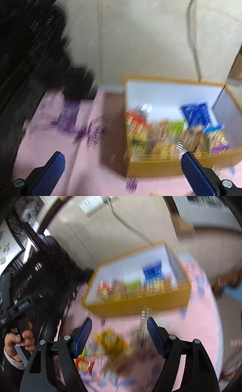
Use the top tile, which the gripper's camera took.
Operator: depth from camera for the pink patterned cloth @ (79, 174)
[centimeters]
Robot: ~29.7 centimeters.
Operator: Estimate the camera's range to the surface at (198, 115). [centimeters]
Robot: ~40.3 centimeters.
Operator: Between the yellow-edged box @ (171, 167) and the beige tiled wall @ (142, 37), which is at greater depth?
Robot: The beige tiled wall.
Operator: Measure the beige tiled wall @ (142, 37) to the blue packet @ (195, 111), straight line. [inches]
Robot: ~10.8 inches.
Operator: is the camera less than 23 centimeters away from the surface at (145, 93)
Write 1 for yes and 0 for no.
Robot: 0
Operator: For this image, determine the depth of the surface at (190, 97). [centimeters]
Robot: ~42.7 centimeters.
